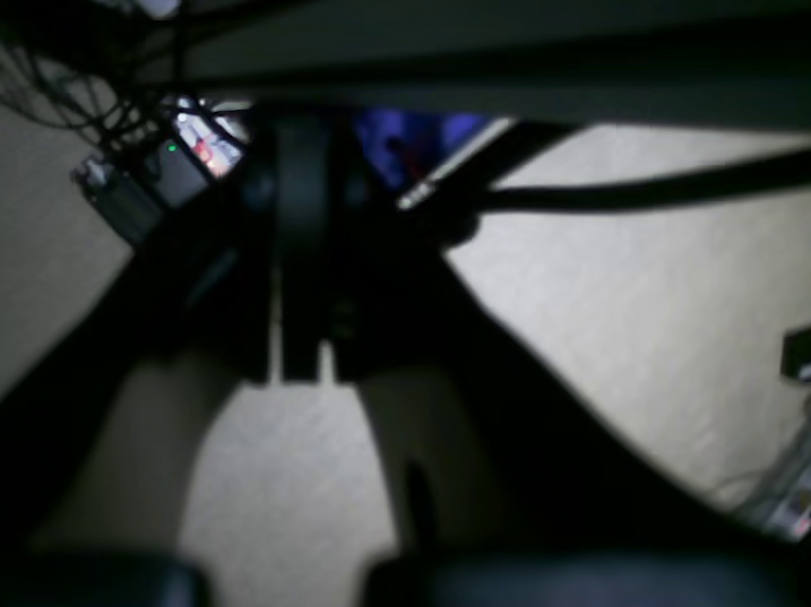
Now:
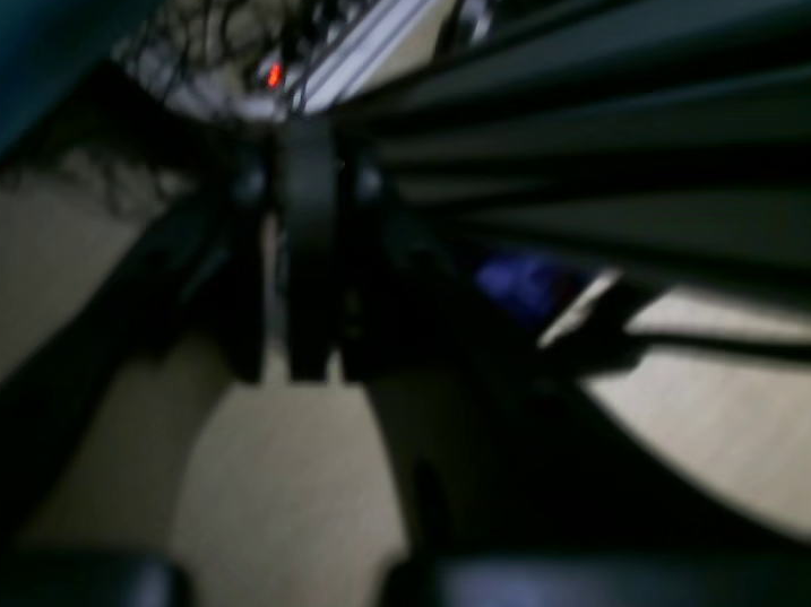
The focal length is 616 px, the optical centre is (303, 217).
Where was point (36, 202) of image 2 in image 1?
out of view
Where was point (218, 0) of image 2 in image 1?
out of view
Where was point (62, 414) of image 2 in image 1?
on the gripper
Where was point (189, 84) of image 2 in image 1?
out of view
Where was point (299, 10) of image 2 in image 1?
out of view
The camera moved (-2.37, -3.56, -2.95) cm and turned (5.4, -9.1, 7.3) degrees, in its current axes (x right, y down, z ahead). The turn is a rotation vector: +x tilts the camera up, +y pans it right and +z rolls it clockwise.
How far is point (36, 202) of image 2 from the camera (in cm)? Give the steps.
Same point in image 1: out of view, so can't triangulate
Estimated depth ~ 92.7 cm
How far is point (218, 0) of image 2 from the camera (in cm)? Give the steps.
Same point in image 1: out of view, so can't triangulate
Estimated depth ~ 89.5 cm
